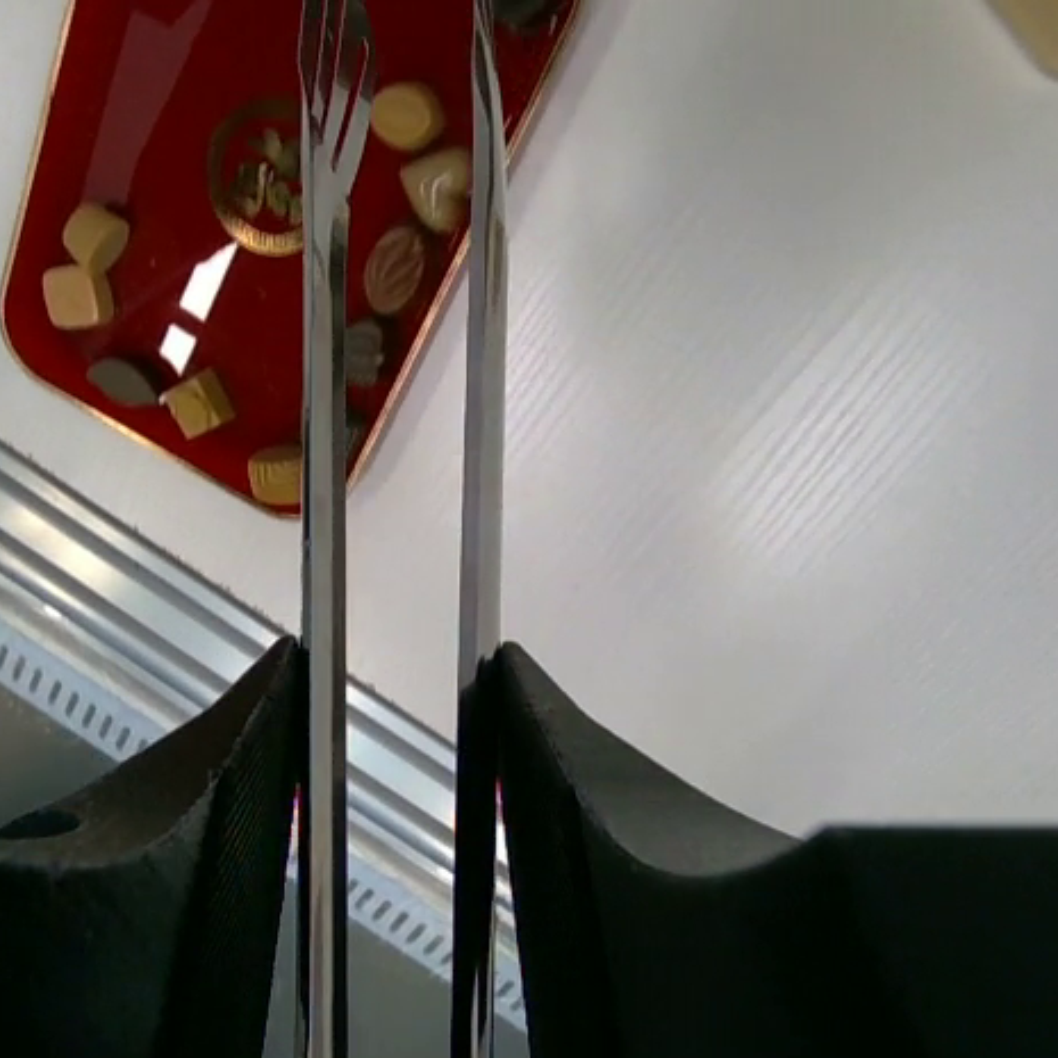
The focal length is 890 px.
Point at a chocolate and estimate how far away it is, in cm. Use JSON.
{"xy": [399, 260], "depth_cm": 32.2}
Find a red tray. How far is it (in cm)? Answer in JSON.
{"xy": [167, 85], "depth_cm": 33.2}
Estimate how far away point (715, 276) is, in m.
0.312
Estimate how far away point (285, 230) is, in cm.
34.2
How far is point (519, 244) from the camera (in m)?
0.325
